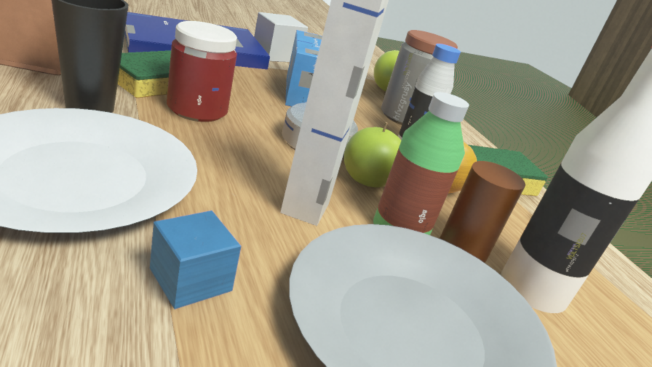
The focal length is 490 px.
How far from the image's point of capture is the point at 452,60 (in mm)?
569

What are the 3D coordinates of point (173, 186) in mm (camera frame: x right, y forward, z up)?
(-128, 409, -3)

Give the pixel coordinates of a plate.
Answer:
(87,170)

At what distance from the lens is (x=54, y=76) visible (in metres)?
0.566

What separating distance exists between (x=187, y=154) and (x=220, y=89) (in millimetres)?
119

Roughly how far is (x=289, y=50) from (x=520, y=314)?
592mm

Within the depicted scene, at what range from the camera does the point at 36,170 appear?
39.9 centimetres

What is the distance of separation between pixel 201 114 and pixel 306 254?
0.258 meters

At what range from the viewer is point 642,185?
1.150 ft

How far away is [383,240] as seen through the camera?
0.409 meters

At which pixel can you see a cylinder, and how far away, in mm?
(482, 208), 414 mm

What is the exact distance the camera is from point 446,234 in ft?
1.470

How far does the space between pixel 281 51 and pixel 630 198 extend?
1.938 feet

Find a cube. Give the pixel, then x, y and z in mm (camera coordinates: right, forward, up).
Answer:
(277, 34), at (-78, 791, 241)

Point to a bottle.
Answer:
(424, 167)

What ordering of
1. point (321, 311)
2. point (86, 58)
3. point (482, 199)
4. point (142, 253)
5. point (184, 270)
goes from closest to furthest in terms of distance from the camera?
point (184, 270) → point (321, 311) → point (142, 253) → point (482, 199) → point (86, 58)

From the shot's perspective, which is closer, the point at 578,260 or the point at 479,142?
the point at 578,260

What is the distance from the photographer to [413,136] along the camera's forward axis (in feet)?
1.339

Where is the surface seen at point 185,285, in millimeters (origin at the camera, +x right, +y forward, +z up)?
(-89, 309, -65)

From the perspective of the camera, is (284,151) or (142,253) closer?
(142,253)

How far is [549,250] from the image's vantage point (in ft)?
1.274
